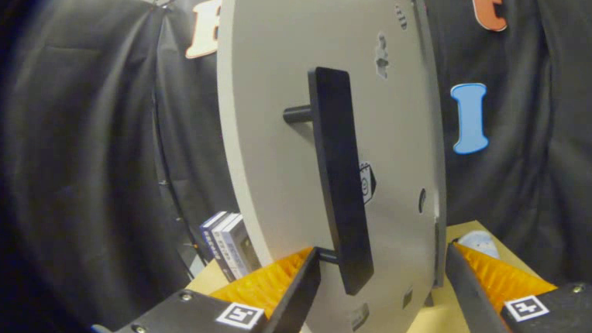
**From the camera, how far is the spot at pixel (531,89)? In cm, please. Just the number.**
60.2

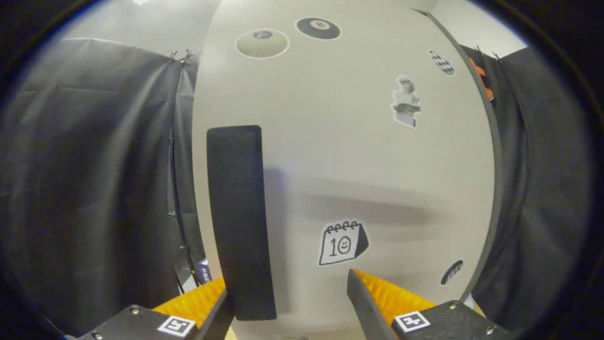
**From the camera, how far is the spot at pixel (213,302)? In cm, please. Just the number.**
8.4

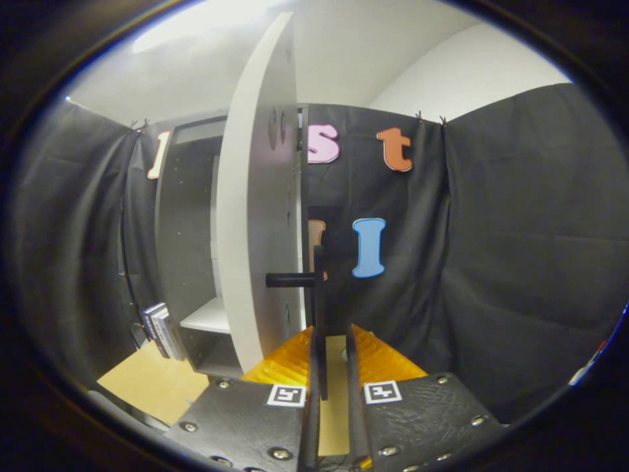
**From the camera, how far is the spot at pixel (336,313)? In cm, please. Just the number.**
92.1

